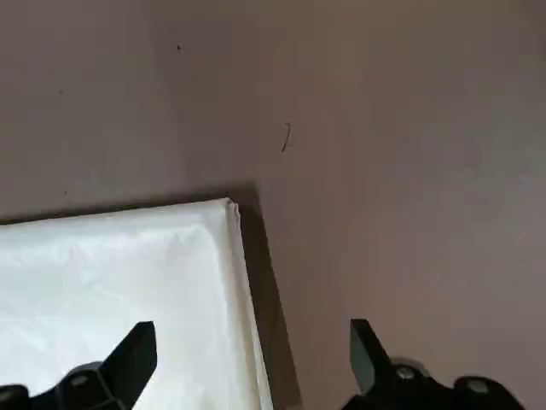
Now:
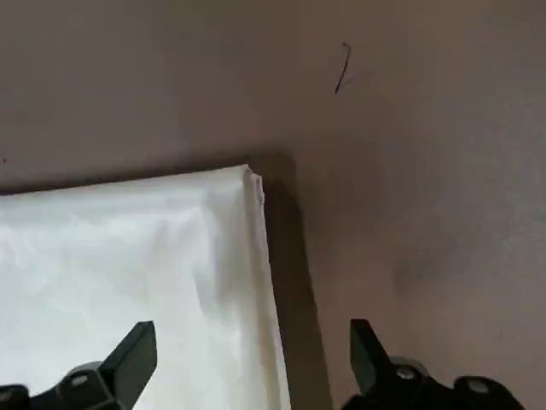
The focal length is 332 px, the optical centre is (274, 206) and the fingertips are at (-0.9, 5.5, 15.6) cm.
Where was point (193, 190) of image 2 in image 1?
[193, 213]
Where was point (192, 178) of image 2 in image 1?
[192, 206]
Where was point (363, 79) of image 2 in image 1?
[300, 144]
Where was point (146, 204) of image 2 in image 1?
[164, 223]
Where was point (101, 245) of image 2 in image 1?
[133, 251]
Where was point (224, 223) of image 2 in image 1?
[214, 236]
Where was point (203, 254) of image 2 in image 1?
[200, 259]
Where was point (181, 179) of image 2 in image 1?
[185, 207]
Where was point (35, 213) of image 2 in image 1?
[88, 229]
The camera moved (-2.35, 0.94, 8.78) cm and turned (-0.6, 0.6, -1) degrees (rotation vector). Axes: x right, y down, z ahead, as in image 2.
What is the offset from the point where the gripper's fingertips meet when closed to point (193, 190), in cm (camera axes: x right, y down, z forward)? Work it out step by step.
Same point in image 1: (193, 213)
Lens distortion: small
Corrected for the turn = (193, 213) rotated by (0.6, -0.6, 1) degrees = (189, 208)
Parallax in y = 208 - 190 = 18 px
Pixels from centre = 208 - 206 = 2 px
Depth = (focal length · move down - pixels from centre · move ahead) / parallax = (332 · 0.94 - 2 · 8.78) / 18 = (312.08 - 17.56) / 18 = 294.52 / 18 = 16.4 cm
Right of the camera = (x - centre x) · depth / focal length = (193 - 274) · 16.4 / 332 = -4.0 cm
Down from the camera = (y - centre y) · depth / focal length = (190 - 206) · 16.4 / 332 = -0.8 cm
Offset = (right, down, depth) - fingertips = (-4.0, -0.8, 16.4) - (-0.9, 5.5, 15.6) = (-3.1, -6.3, 0.8) cm
Would closing now pinch that exact spot? no
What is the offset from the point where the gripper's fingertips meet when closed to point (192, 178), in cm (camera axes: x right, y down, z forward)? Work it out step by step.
Same point in image 1: (192, 206)
Lens distortion: small
Corrected for the turn = (192, 206) rotated by (0.6, -0.6, 1) degrees = (188, 201)
Parallax in y = 201 - 178 = 23 px
Pixels from centre = 201 - 206 = -5 px
Depth = (focal length · move down - pixels from centre · move ahead) / parallax = (332 · 0.94 - (-5) · 8.78) / 23 = (312.08 - (-43.9)) / 23 = 355.98 / 23 = 15.5 cm
Right of the camera = (x - centre x) · depth / focal length = (192 - 274) · 15.5 / 332 = -3.8 cm
Down from the camera = (y - centre y) · depth / focal length = (178 - 206) · 15.5 / 332 = -1.3 cm
Offset = (right, down, depth) - fingertips = (-3.8, -1.3, 15.5) - (-0.9, 5.5, 15.6) = (-2.9, -6.8, -0.1) cm
Would closing now pinch that exact spot? no
